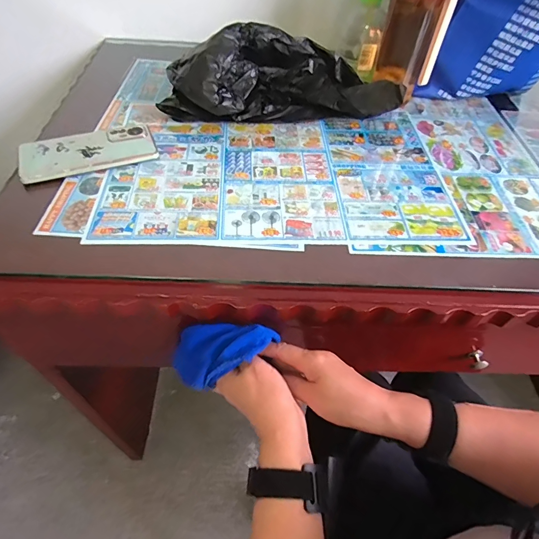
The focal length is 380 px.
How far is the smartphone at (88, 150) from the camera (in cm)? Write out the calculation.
Edge pixels: (18, 166), (153, 139)
Actual span across the view ≈ 17.8 cm
Apparent span = √((153 - 18)² + (166 - 139)²) = 138 px
Depth = focal length · actual span / apparent span = 380 · 17.8 / 138 = 49.0 cm
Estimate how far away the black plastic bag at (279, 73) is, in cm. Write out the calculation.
Edge pixels: (157, 104), (403, 103)
Actual span across the view ≈ 35.7 cm
Apparent span = √((403 - 157)² + (104 - 103)²) = 246 px
Depth = focal length · actual span / apparent span = 380 · 35.7 / 246 = 55.1 cm
